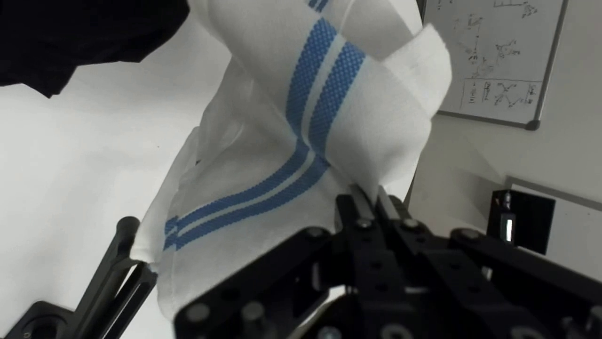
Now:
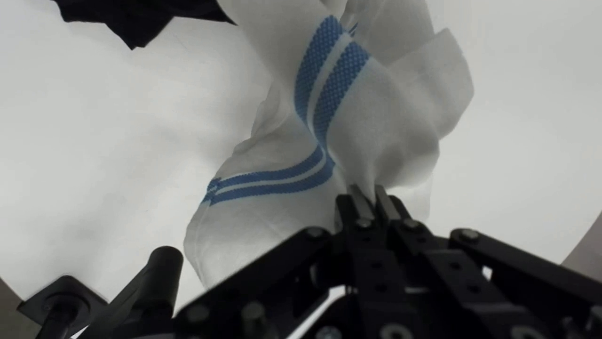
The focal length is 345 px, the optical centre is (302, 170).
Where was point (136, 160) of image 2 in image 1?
[74, 184]
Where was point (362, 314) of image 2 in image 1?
on the gripper
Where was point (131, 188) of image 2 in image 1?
[76, 209]
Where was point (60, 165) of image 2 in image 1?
[9, 207]
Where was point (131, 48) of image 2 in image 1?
[48, 96]
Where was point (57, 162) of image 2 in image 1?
[5, 204]
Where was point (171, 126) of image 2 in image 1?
[97, 150]
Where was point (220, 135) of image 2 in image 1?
[139, 147]
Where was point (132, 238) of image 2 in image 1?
[88, 251]
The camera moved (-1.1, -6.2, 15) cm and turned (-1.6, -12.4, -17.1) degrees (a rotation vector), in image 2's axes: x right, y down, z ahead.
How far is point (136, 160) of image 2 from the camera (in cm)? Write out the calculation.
In image 1: (74, 184)
Lens distortion: small
With the camera's turn undone = (74, 184) rotated by (1.6, 12.4, 17.1) degrees = (174, 123)
Disparity in x = 174 - 136 = 38 px
Pixels from centre = 174 - 302 = -128 px
Depth = (focal length * move right - pixels from centre * move ahead) / disparity = (345 * (-1.1) - (-128) * 15) / 38 = (-379.5 - (-1920)) / 38 = 1540.5 / 38 = 40.5 cm
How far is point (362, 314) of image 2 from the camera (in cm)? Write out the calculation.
In image 1: it moves with the camera, so can't triangulate
Depth by eye: about 7.8 cm
